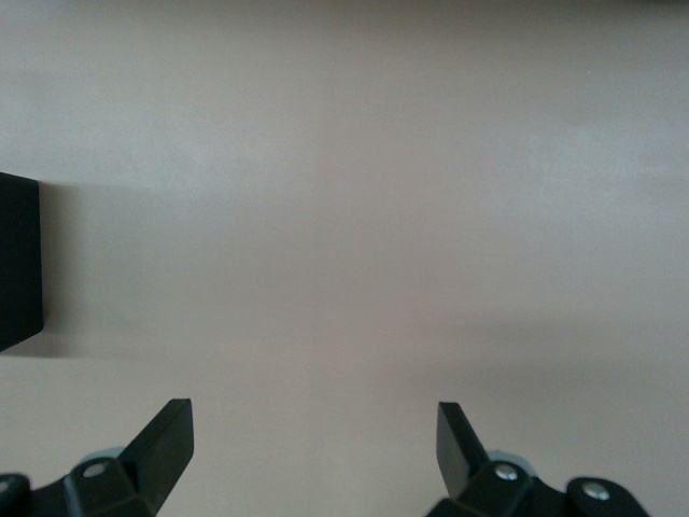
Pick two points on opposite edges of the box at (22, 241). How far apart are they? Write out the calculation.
True span ≈ 21.7 cm
Edges: (22, 177), (22, 340)
Span in the image = 340 - 177 = 163 px
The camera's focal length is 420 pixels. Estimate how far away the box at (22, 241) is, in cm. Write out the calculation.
Distance from the camera = focal length × true span / span in the image = 420 × 21.7 / 163 = 55.9 cm
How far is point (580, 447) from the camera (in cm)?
60.9
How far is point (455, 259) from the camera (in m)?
0.584
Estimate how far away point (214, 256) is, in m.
0.586
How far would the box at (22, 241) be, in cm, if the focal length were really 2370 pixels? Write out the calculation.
Distance from the camera = focal length × true span / span in the image = 2370 × 21.7 / 163 = 315.5 cm
